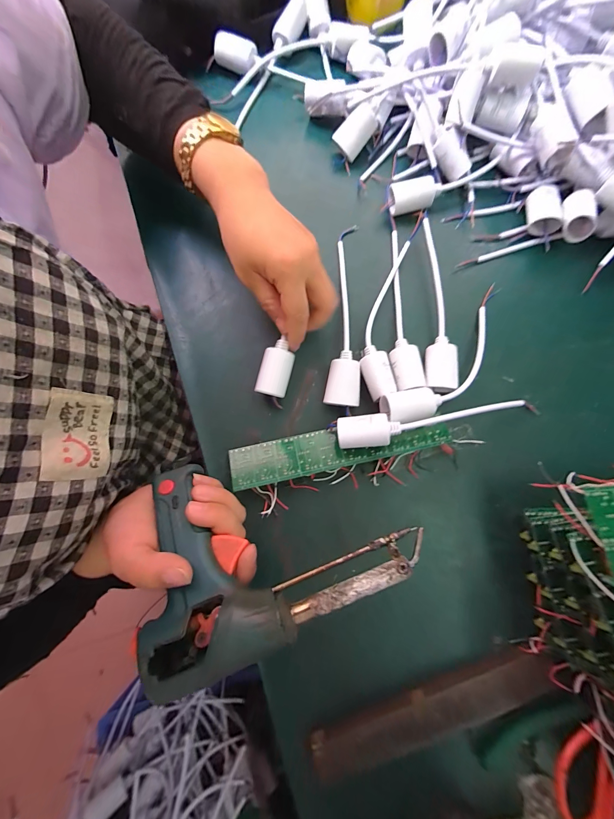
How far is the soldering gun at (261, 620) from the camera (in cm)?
20.9
